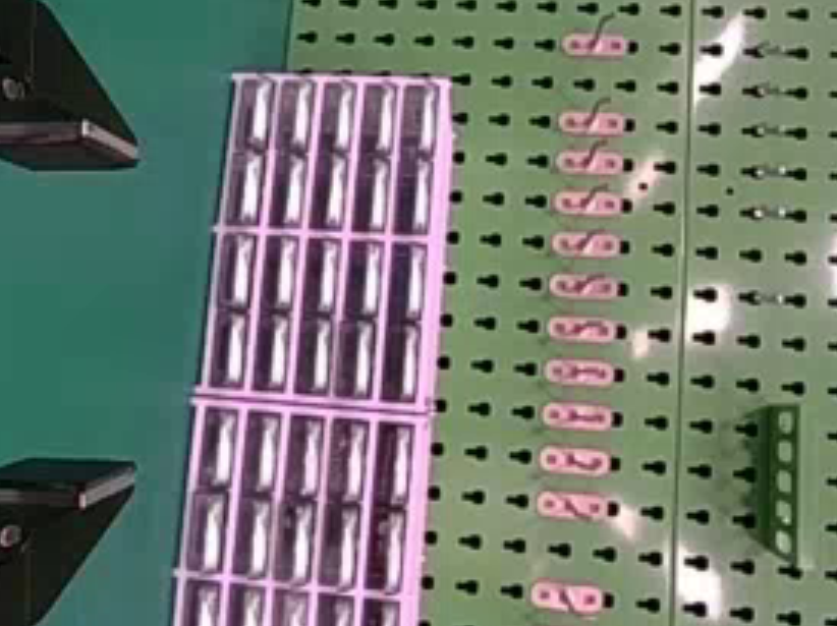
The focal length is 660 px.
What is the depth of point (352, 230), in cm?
64.1
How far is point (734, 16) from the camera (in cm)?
78.8
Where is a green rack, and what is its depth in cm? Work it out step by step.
Location: (777, 480)
Opposite edges: (775, 407), (775, 554)
Span in the image = 554 - 407 = 147 px
True span ≈ 15.2 cm
Distance = focal length · true span / span in the image = 660 · 15.2 / 147 = 68.2 cm
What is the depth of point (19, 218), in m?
0.385
